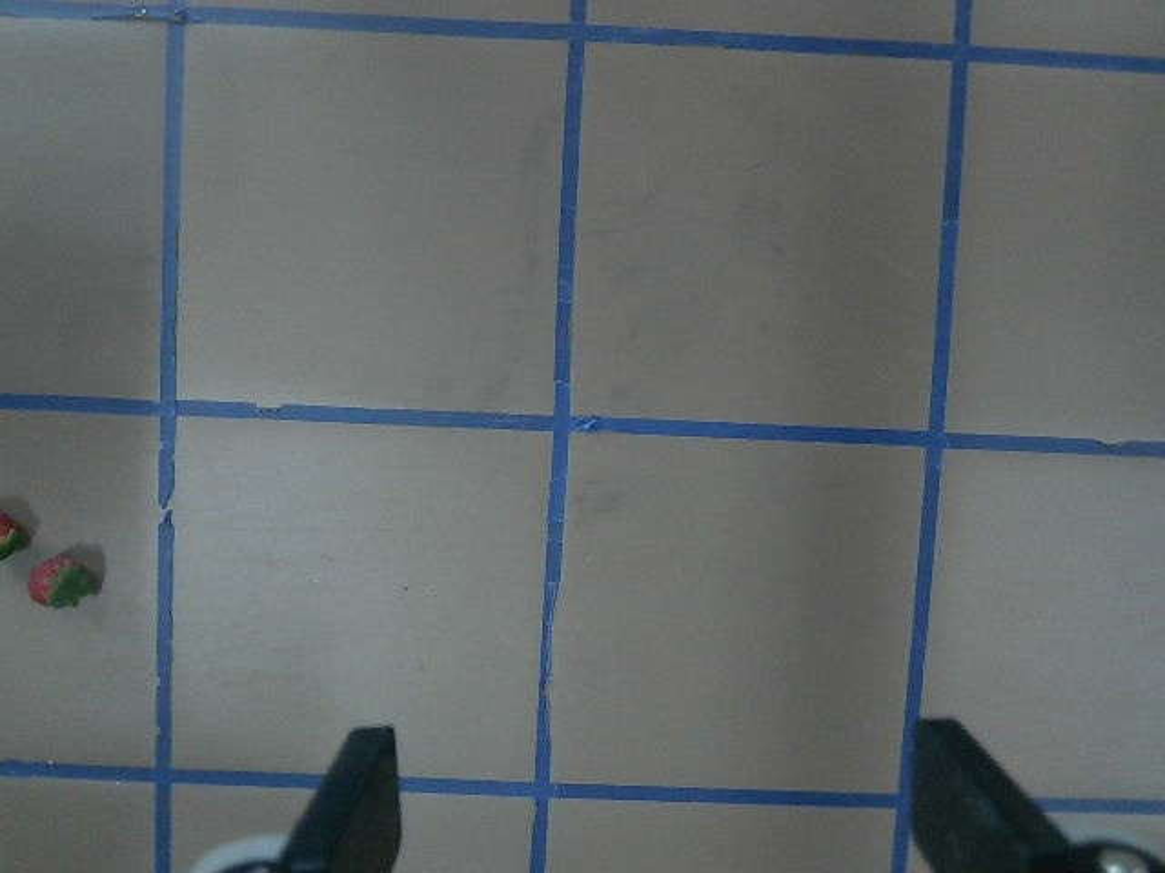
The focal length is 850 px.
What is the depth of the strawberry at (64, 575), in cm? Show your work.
Actual size ≈ 3.0 cm
Opposite edges: (64, 555), (64, 604)
Apparent size = 604 - 555 = 49 px
Depth = focal length * actual size / apparent size = 850 * 3.0 / 49 = 52.0 cm
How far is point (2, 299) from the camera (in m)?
0.516
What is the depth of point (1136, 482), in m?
0.538
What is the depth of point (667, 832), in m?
0.549
